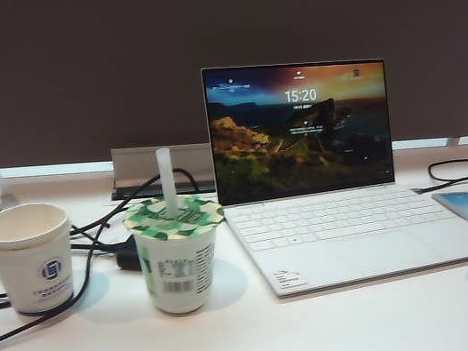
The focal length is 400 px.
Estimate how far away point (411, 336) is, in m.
0.358
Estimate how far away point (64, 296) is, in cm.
38.6
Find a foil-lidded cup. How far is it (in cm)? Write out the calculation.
Pixel: (173, 258)
Endpoints: (124, 223), (214, 239)
Apparent size = sqrt((214 - 124)^2 + (239 - 223)^2) = 91 px
Real size: about 8.0 cm
Distance = focal length * real size / apparent size = 400 * 8.0 / 91 = 35.2 cm
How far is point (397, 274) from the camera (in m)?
0.437
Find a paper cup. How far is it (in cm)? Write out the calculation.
Pixel: (27, 256)
Endpoints: (8, 208), (63, 301)
Apparent size = sqrt((63 - 8)^2 + (301 - 208)^2) = 108 px
Real size: about 10.1 cm
Distance = focal length * real size / apparent size = 400 * 10.1 / 108 = 37.4 cm
